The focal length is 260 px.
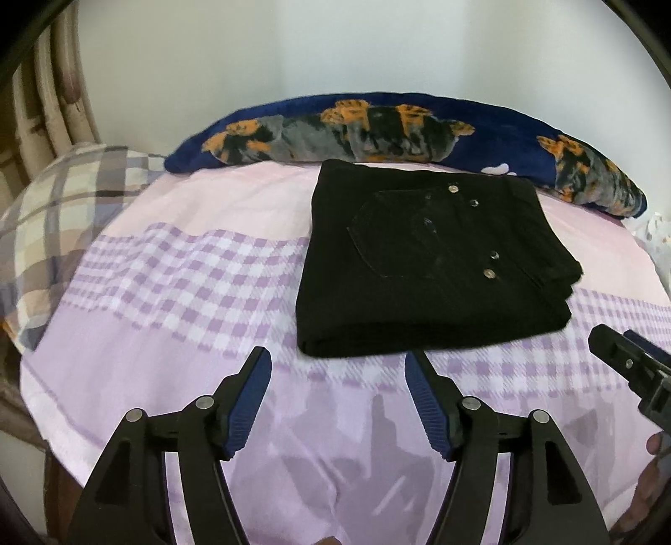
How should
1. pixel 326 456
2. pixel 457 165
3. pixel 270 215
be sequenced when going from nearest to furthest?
pixel 326 456 < pixel 270 215 < pixel 457 165

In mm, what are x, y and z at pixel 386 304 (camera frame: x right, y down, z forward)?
(36, 15, 179)

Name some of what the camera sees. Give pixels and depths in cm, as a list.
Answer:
- lilac checked bedsheet (188,272): 23.4 cm
- black folded denim pants (432,260): 21.1 cm

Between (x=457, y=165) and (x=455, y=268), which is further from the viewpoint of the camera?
(x=457, y=165)

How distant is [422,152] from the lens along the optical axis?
1.163 feet

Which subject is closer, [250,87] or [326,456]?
[326,456]

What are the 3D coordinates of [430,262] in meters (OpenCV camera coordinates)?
(0.081, -0.018, 0.209)

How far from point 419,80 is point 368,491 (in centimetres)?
59.6

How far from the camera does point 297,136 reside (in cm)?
35.2

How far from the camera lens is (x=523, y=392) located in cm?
15.5

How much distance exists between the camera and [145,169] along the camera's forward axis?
0.400 metres

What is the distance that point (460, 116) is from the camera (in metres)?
0.311

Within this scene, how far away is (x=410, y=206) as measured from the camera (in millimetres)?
247

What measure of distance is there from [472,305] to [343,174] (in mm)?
192

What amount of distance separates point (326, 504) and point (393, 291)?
0.158 metres

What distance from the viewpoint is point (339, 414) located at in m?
0.157

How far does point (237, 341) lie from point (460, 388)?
0.176 m

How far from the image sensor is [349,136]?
34.8cm
